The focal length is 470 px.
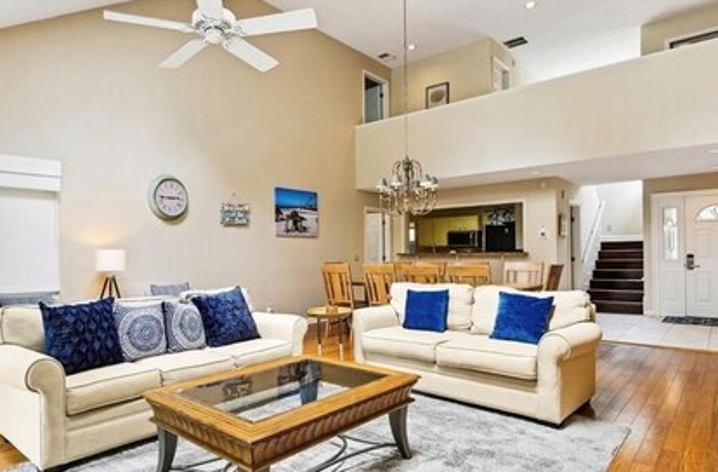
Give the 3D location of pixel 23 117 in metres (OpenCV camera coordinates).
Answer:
(-3.33, -1.18, 4.22)

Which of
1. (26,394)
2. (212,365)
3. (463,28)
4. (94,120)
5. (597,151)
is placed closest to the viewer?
(26,394)

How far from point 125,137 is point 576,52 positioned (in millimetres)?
7927

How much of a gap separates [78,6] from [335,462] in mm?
4896

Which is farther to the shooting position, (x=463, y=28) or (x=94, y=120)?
(x=463, y=28)

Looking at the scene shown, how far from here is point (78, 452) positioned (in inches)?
90.0

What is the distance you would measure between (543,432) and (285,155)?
523 cm

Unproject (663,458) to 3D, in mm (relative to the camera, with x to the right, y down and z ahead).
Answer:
(1680, 1269, 2865)

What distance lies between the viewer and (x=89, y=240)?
15.4ft

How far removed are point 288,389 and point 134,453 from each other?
99 centimetres

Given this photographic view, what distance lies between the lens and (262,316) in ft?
12.9

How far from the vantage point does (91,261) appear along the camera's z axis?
15.5 ft

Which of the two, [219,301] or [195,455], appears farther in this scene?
[219,301]

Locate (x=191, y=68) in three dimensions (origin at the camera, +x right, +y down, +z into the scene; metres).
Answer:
(-2.18, -2.14, 5.84)

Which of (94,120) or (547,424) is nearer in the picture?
(547,424)

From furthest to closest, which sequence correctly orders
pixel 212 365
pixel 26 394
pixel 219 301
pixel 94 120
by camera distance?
pixel 94 120
pixel 219 301
pixel 212 365
pixel 26 394

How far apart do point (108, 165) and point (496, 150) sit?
5.13 meters

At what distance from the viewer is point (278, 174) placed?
22.9 feet

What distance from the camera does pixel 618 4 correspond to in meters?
7.46

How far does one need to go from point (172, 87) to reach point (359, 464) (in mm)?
4947

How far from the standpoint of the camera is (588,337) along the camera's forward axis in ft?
11.7

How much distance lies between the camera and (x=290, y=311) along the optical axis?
23.1ft

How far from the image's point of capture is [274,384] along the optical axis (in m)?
2.64
